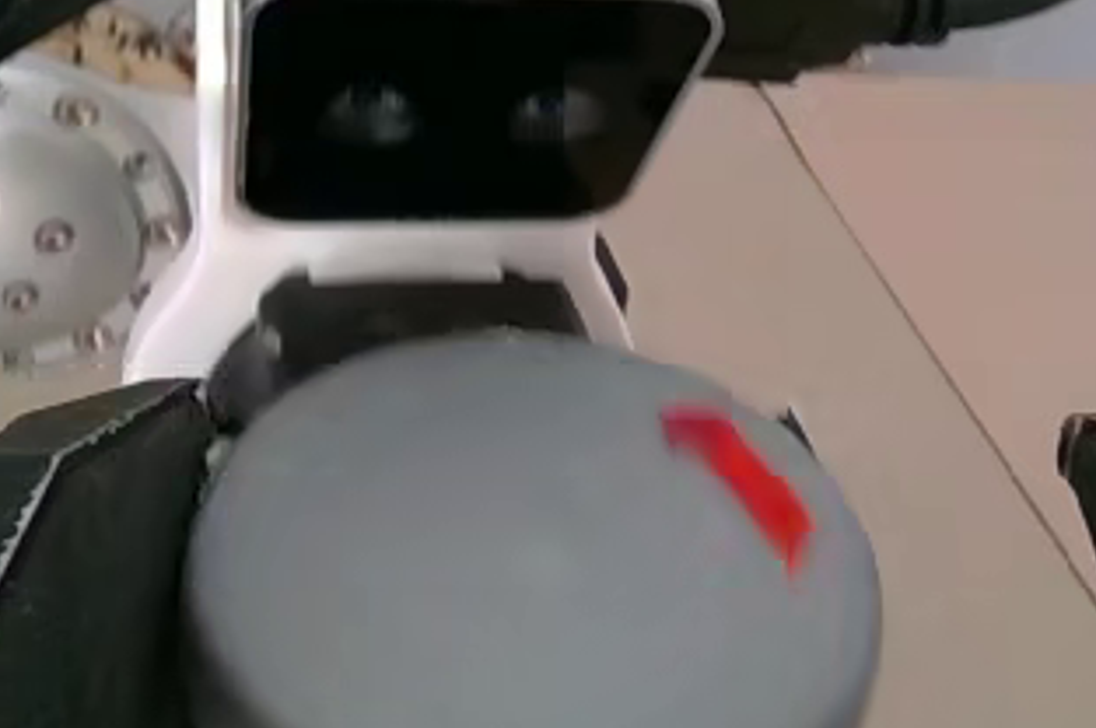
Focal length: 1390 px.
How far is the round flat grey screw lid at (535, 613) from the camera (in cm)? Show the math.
Real size ≈ 4.4 cm
Edge pixels: (191, 592), (876, 634)
Size in the image = √((876 − 191)² + (634 − 592)²) = 686 px
Depth = focal length × real size ÷ size in the image = 1390 × 4.4 ÷ 686 = 8.9 cm
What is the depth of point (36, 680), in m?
0.07
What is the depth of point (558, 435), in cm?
10.0
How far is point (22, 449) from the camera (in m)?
0.08
